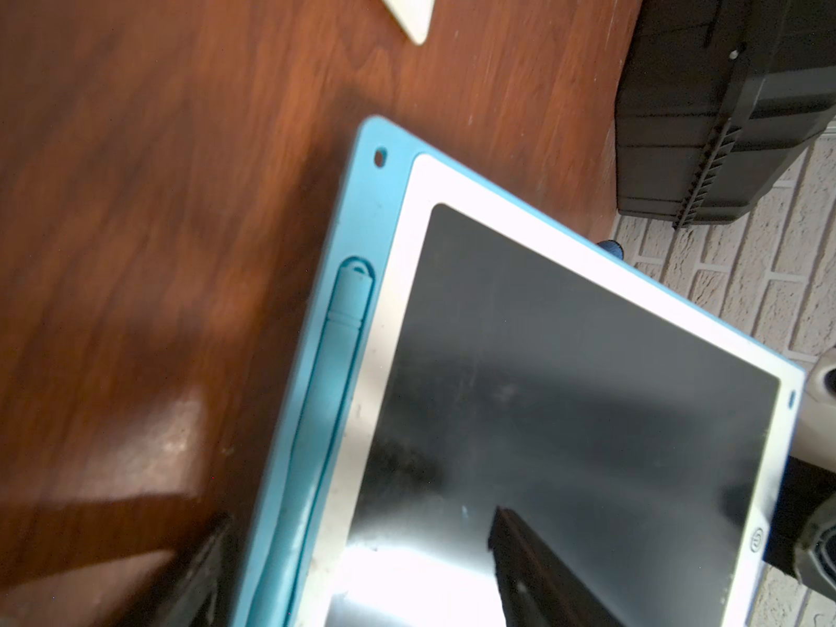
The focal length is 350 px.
Q: In Hebrew reading order, which of the tablet or the stylus would be read last?
A: the stylus
Q: For the tablet to switch to the other side of the gripper, must it move right or left in the camera's view?
A: left
